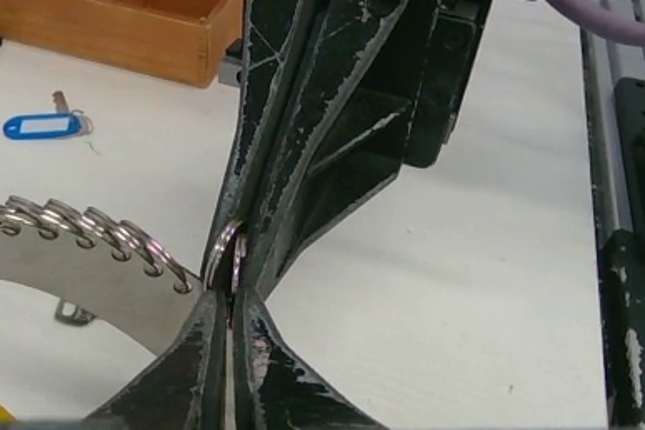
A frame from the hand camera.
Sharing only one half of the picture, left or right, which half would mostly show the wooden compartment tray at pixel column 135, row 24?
Left.

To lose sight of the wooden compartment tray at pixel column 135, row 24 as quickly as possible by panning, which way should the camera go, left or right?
Right.

